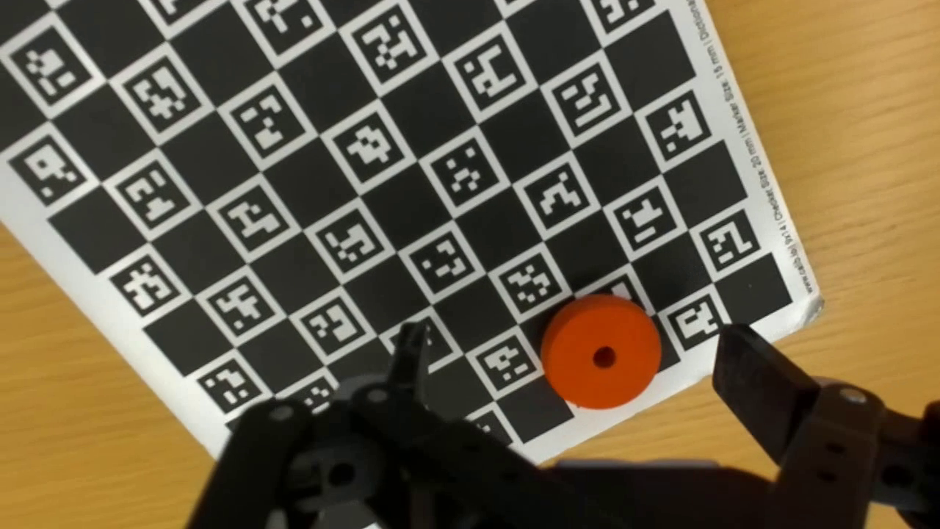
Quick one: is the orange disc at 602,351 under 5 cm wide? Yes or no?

yes

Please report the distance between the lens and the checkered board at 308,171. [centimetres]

approximately 15.4 cm

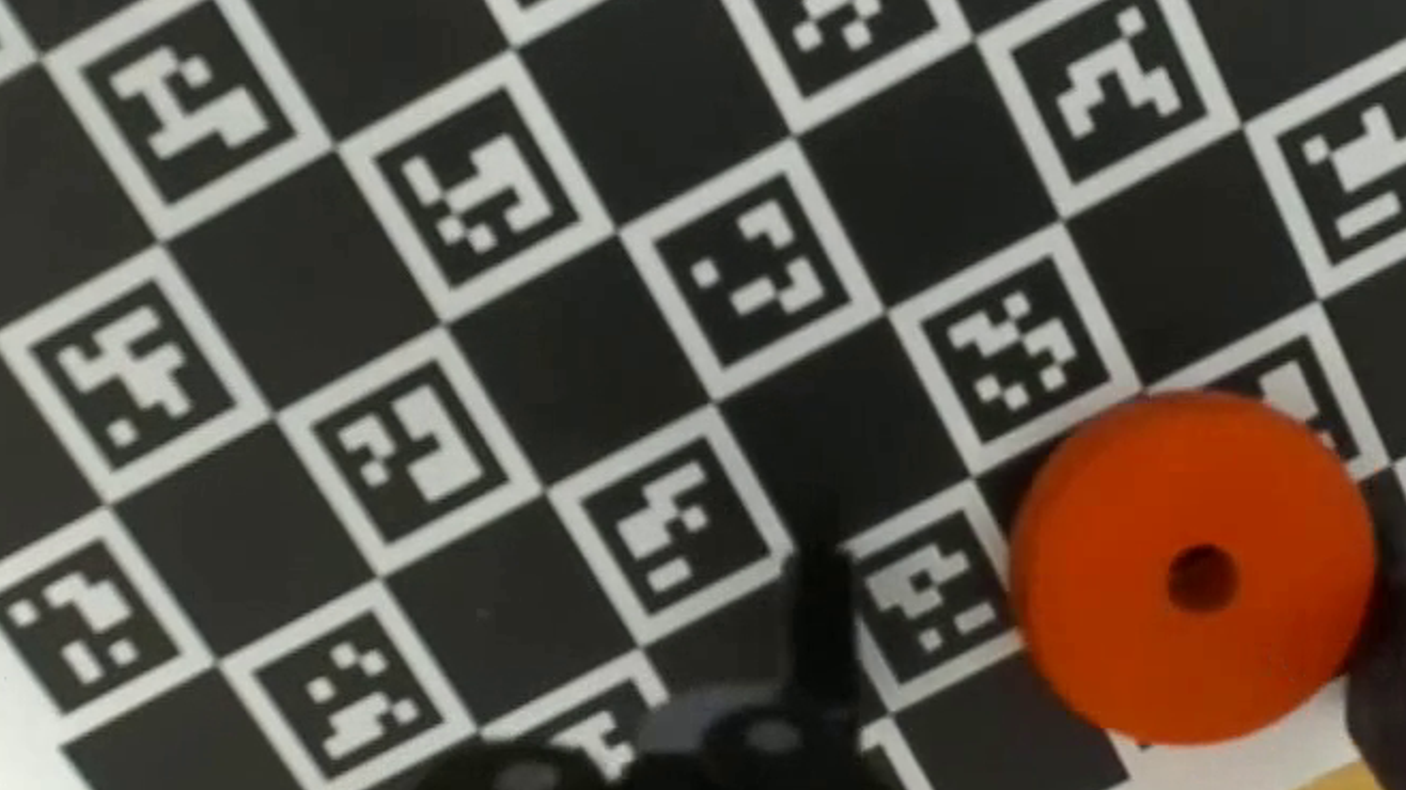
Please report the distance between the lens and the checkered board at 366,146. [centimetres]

approximately 15.3 cm

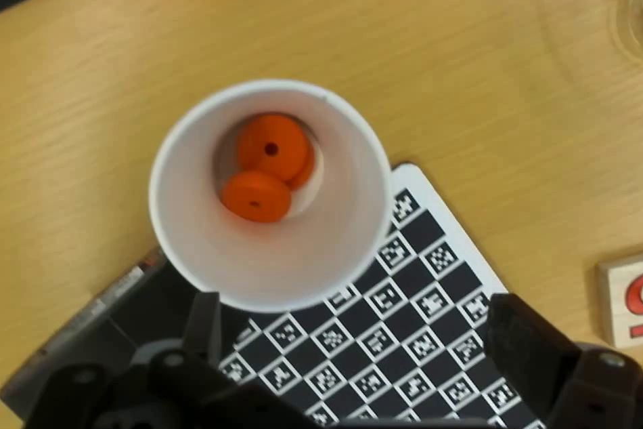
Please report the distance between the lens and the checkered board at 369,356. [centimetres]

approximately 30.3 cm

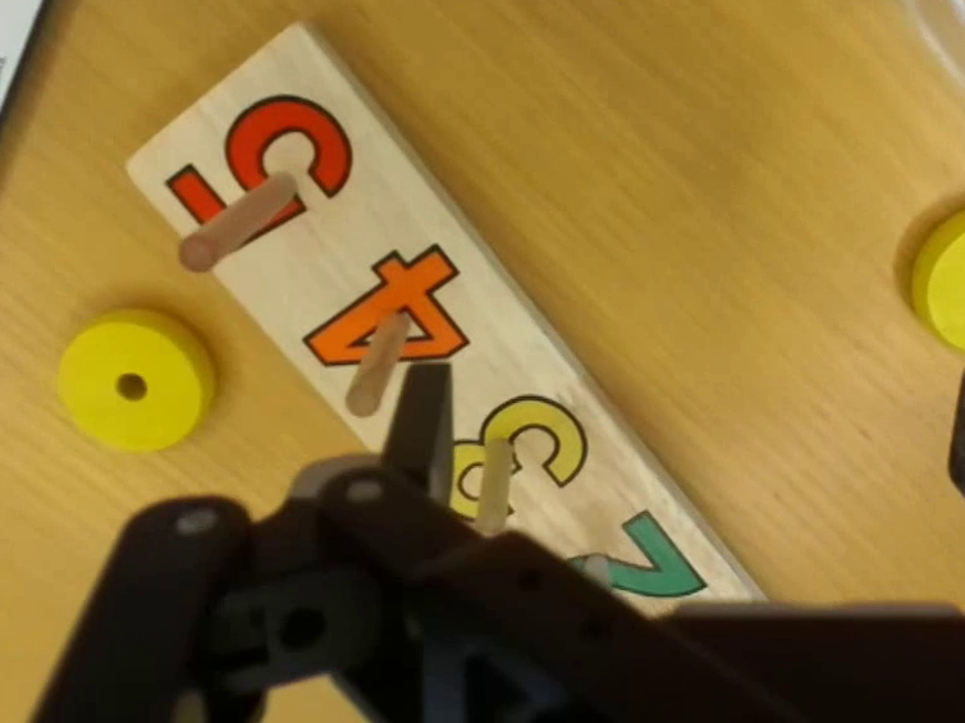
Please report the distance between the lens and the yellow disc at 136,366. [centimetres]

approximately 23.0 cm

